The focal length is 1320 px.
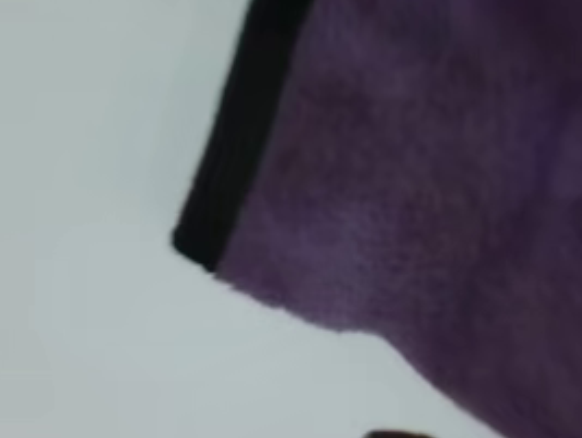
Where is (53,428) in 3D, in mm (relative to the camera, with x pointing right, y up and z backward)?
(-50, -45, -280)

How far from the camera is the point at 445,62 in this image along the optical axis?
209 millimetres

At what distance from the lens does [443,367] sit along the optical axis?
24.5 centimetres

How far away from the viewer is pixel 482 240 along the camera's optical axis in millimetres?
228

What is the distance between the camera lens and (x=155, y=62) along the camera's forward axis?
0.756 feet

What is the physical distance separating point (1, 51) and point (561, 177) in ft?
0.325

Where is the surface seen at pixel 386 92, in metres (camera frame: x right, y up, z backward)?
(0.015, 0.020, -0.214)

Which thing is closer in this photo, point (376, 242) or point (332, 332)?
point (376, 242)

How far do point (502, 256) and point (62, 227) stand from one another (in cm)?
8.3

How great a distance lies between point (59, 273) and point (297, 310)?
49 mm

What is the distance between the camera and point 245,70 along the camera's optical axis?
0.228m

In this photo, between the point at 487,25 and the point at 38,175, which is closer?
the point at 487,25

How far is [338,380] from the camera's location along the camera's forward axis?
262 mm

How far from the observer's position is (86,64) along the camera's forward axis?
0.764 ft

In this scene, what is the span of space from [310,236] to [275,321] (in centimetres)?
2.8

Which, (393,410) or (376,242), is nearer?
(376,242)

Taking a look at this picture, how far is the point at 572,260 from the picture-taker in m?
0.227

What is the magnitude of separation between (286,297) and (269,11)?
5.4 cm

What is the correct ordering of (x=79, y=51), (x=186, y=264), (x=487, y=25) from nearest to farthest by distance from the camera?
(x=487, y=25)
(x=79, y=51)
(x=186, y=264)

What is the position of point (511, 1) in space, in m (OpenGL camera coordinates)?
(0.033, 0.033, -0.202)

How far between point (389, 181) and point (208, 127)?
0.113ft

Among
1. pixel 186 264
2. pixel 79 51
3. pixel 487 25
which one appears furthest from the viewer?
pixel 186 264

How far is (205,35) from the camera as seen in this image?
226mm
